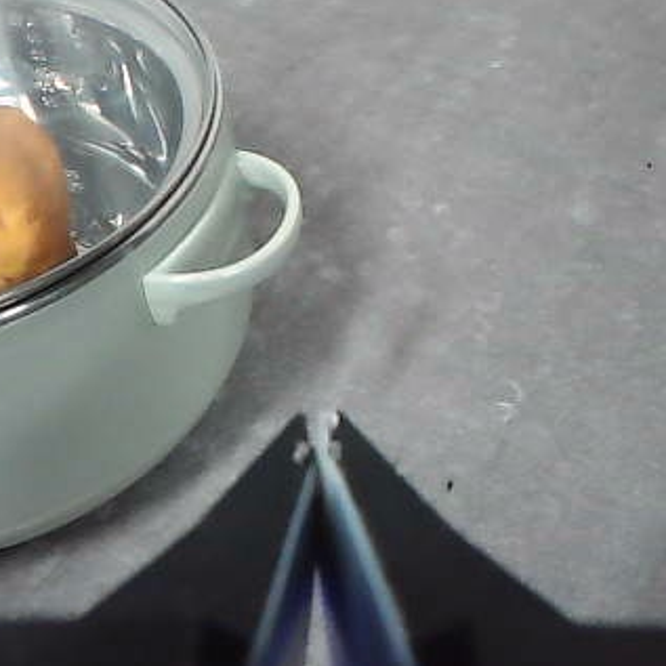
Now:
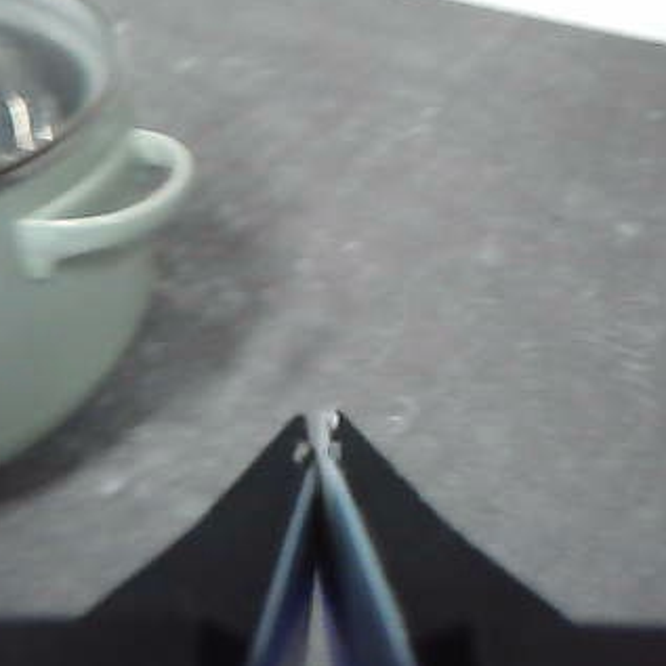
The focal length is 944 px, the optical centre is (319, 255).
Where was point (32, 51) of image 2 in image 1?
[117, 47]
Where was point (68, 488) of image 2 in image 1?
[195, 494]
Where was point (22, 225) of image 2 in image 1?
[147, 281]
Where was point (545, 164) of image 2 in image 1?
[632, 100]
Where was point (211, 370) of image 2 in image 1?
[316, 359]
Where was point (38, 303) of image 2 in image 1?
[163, 343]
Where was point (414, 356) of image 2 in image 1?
[516, 333]
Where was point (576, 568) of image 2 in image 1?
out of view
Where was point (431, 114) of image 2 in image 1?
[509, 45]
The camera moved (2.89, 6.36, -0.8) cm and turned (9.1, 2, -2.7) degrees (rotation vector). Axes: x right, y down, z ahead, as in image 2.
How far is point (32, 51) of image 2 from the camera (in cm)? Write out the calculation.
Match in image 1: (117, 47)
Lens distortion: small
With the camera's turn undone = (117, 47) rotated by (-9.1, -2, 2.7) degrees = (94, 189)
Disparity in y = 189 - 51 = 138 px
Pixels from centre = 189 - 255 = -66 px
Depth = (focal length * move down - pixels from centre * move ahead) / disparity = (944 * 6.36 - (-66) * (-0.8)) / 138 = (6003.84 - 52.8) / 138 = 5951.04 / 138 = 43.1 cm
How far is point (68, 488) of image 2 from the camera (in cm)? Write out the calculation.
Match in image 1: (195, 494)
Lens distortion: small
With the camera's turn undone = (195, 494) rotated by (-9.1, -2, 2.7) degrees = (138, 656)
Disparity in y = 656 - 488 = 168 px
Pixels from centre = 656 - 255 = 401 px
Depth = (focal length * move down - pixels from centre * move ahead) / disparity = (944 * 6.36 - 401 * (-0.8)) / 168 = (6003.84 - (-320.8)) / 168 = 6324.64 / 168 = 37.6 cm
